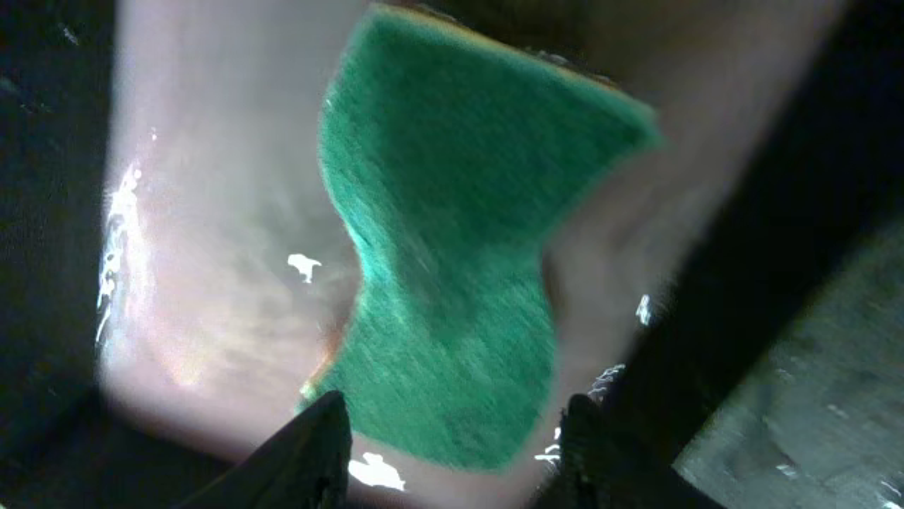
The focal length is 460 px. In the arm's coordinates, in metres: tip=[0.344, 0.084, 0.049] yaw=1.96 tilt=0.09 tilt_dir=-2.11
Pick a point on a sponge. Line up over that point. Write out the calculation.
Sponge: at (475, 135)
Going straight down, the gripper lands at: (457, 341)
Gap right in the picture ≈ 0.004 m
Gap up in the picture ≈ 0.054 m
Picture right, in the arm's axes = (cos(yaw), sin(yaw)) = (cos(1.96), sin(1.96)) = (-0.379, 0.925)
Picture up, in the arm's axes = (-sin(yaw), cos(yaw)) = (-0.925, -0.379)
Move = gap right × picture right + gap up × picture up = 0.004 × (-0.379, 0.925) + 0.054 × (-0.925, -0.379) = (-0.051, -0.017) m
Goal = tip + move = (0.344, 0.084) + (-0.051, -0.017) = (0.293, 0.067) m
Length of the move = √((-0.051)² + (-0.017)²) = 0.054 m
Already lined up (within 0.02 m)? 0.054 ≥ 0.02, so no
